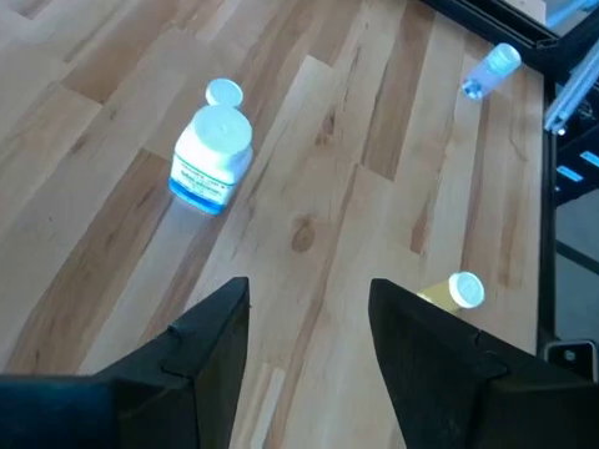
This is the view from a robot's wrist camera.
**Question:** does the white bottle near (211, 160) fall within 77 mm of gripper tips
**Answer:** No.

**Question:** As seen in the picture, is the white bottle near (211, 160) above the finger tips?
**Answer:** Yes.

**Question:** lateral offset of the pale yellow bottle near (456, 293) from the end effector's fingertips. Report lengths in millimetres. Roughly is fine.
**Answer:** right: 122

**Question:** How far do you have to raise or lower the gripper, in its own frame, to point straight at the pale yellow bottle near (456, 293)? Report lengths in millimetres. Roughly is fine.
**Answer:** down: 95

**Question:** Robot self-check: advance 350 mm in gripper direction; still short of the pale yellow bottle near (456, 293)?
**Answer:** No.

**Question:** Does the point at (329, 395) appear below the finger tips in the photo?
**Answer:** Yes.

